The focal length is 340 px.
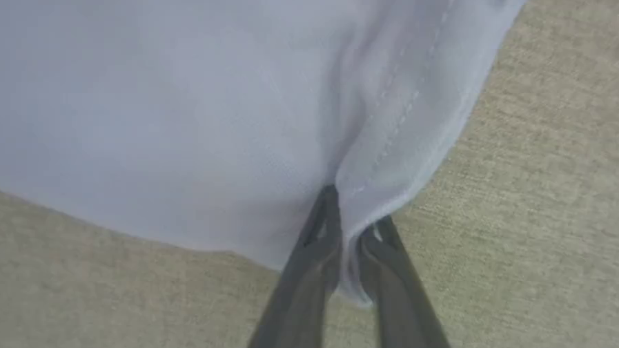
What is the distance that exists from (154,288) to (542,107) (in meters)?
0.12

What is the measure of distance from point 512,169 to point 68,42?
0.413ft

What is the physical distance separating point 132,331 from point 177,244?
0.04m

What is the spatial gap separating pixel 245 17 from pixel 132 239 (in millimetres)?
71

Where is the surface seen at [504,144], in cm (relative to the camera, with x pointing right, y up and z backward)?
(5.2, 0.8, -8.6)

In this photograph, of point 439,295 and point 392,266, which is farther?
point 439,295

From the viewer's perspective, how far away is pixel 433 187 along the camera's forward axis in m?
0.09

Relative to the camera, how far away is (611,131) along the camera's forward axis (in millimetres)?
84

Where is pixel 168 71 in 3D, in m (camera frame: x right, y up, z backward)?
(-0.038, 0.028, -0.094)

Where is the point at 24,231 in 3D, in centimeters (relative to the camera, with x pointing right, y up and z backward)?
(-8.4, -1.7, -10.5)

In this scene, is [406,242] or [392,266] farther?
[406,242]

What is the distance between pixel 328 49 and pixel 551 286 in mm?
96

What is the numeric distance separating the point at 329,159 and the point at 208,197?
0.122ft

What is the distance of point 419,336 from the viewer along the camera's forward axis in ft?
0.20

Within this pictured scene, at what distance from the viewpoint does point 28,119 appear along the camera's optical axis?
0.10 metres

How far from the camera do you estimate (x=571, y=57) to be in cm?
8.0

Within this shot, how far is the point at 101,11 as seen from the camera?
0.09 m

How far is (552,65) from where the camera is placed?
8.0 centimetres

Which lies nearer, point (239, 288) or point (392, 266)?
point (392, 266)

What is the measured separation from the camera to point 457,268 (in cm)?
9.8

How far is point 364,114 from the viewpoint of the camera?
0.297 feet
